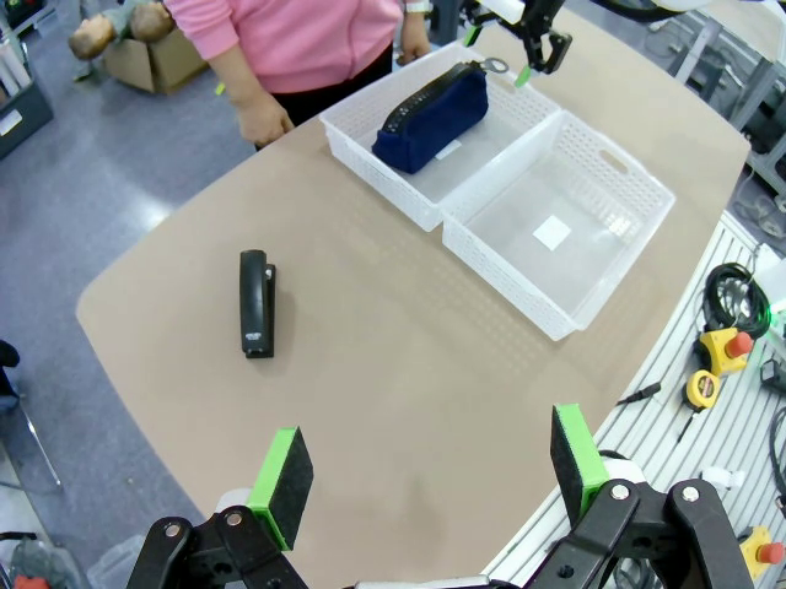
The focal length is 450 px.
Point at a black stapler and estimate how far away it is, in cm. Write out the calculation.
Location: (256, 303)
Edges: (257, 250), (257, 357)
Apparent size = 357 − 250 = 107 px
Actual size ≈ 11.9 cm
Depth = focal length × actual size / apparent size = 450 × 11.9 / 107 = 50.0 cm
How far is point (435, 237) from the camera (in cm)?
57.4
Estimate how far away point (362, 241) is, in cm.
56.6
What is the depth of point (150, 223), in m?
1.624
